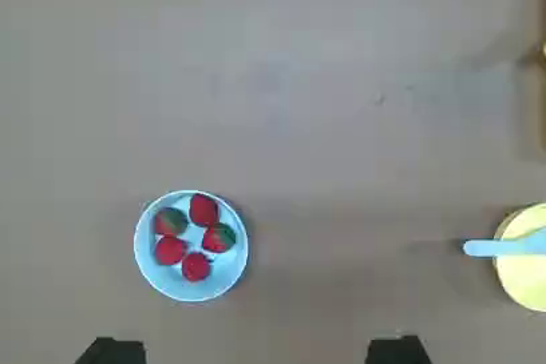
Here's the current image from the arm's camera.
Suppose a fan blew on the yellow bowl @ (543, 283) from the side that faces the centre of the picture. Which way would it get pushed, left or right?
right
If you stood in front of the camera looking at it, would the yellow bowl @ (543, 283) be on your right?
no
